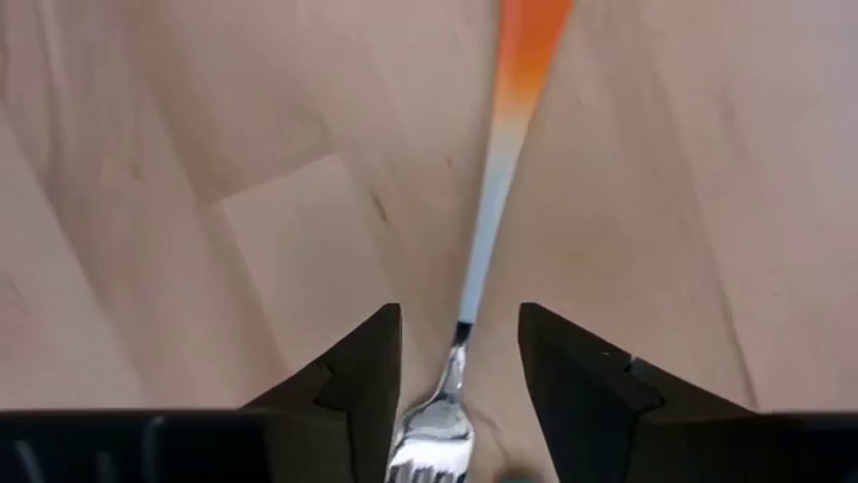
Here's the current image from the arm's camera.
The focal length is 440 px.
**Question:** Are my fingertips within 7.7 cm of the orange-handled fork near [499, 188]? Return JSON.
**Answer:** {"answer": true}

